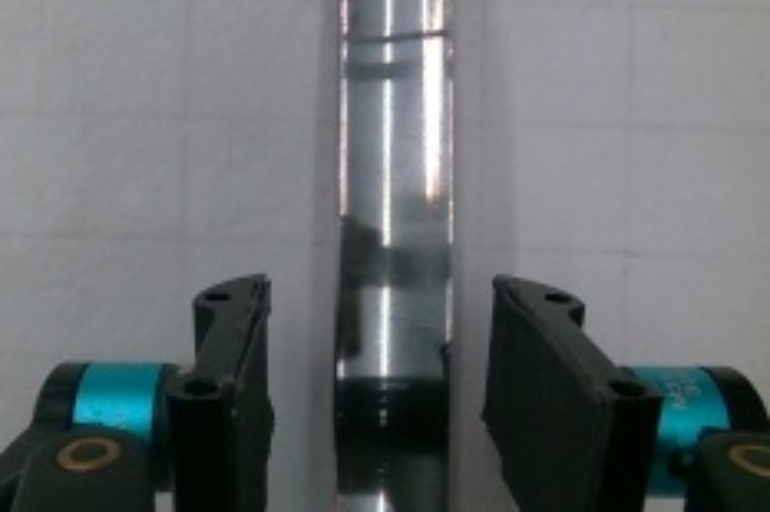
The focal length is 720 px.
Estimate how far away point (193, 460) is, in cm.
6.9
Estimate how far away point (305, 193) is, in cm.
11.6
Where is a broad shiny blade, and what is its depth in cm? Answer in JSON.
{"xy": [394, 44], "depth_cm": 9.5}
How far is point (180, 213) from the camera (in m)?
0.117
